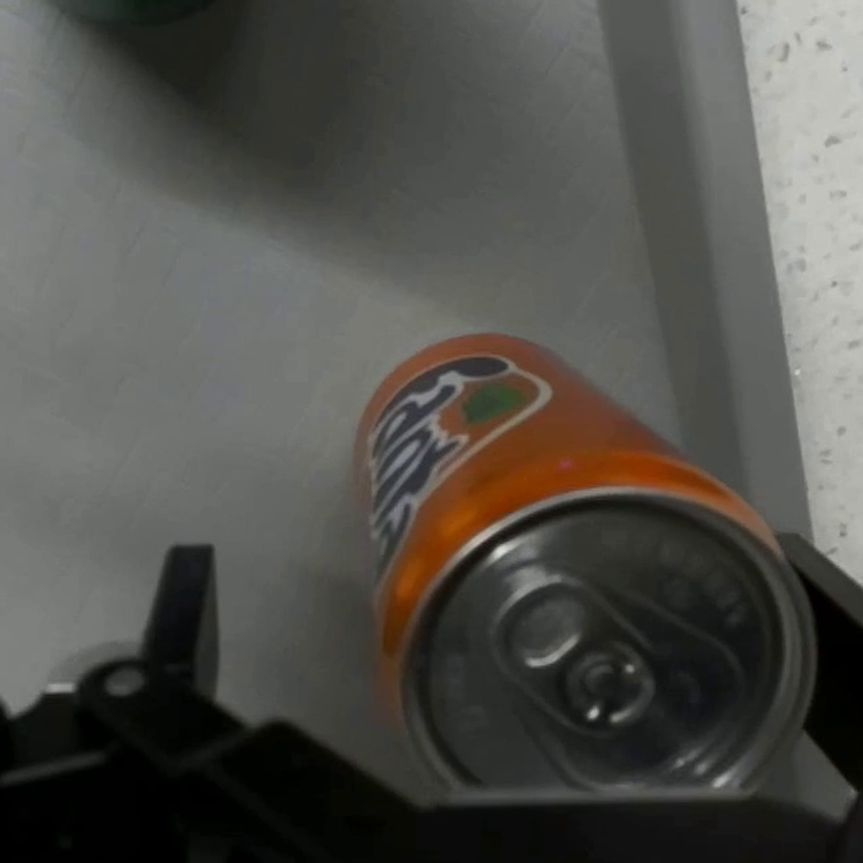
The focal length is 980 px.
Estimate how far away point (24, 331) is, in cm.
22.0
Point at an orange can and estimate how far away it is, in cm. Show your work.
Position in the image: (594, 622)
Edge pixels: (375, 563), (783, 559)
Apparent span = sqrt((783 - 375)^2 + (563 - 559)^2) = 408 px
Actual span ≈ 5.3 cm
Depth = focal length * actual span / apparent span = 980 * 5.3 / 408 = 12.7 cm
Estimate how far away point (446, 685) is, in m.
0.133
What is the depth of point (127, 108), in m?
0.205
